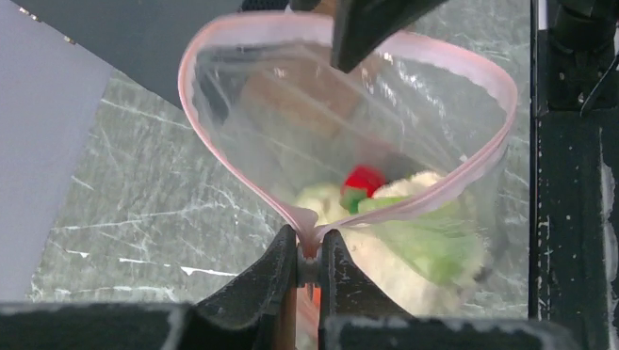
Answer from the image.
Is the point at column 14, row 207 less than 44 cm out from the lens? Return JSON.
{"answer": false}

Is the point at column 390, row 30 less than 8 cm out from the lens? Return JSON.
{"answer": false}

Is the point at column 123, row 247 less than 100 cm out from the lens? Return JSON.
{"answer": true}

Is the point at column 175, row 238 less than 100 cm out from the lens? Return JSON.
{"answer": true}

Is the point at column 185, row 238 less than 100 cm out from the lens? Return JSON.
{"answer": true}

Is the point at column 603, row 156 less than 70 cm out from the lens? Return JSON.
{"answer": true}

